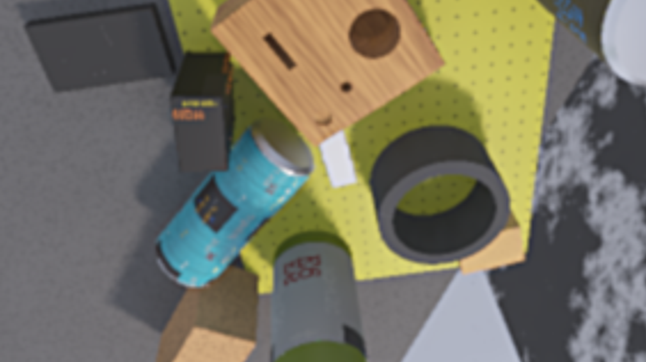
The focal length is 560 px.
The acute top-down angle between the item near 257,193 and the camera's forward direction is 43°.
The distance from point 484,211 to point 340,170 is 0.11 m.
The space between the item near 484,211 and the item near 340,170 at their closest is 0.01 m.
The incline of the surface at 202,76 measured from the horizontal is 90°.
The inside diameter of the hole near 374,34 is 0.03 m.
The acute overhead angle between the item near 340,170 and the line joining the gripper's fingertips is 78°.
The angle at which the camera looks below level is 53°.
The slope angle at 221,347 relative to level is 2°.
